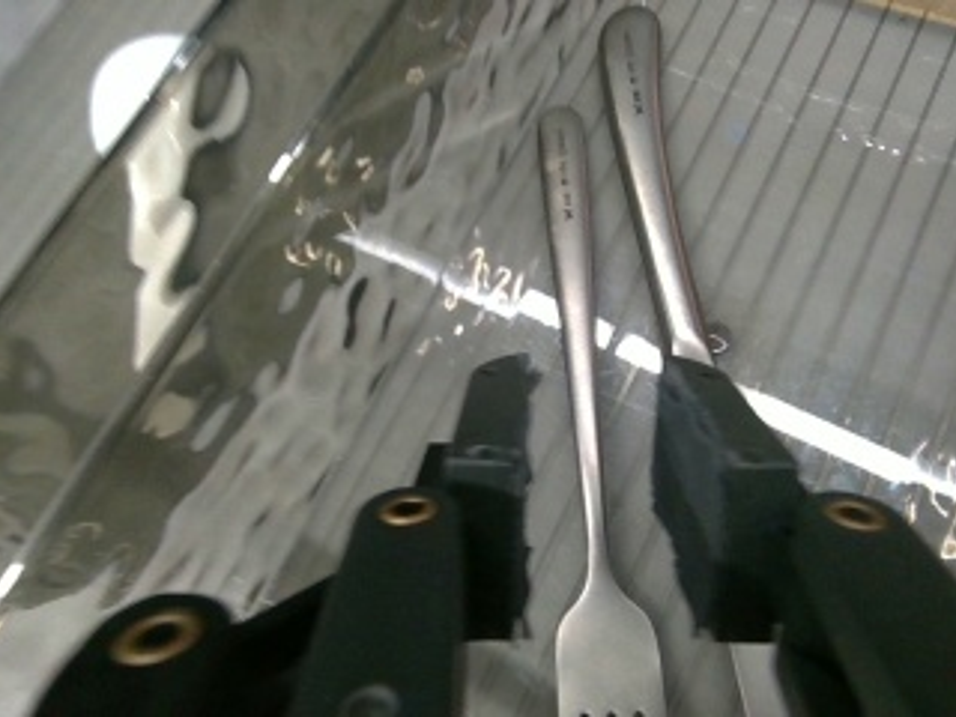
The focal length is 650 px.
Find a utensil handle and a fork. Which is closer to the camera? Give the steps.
Utensil handle: pixel (563, 132), depth ≈ 18.6 cm
Fork: pixel (604, 637), depth ≈ 14.9 cm
Depths: 14.9 < 18.6
Closer: fork
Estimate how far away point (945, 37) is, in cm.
18.0
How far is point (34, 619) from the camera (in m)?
0.099
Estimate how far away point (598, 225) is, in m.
0.179
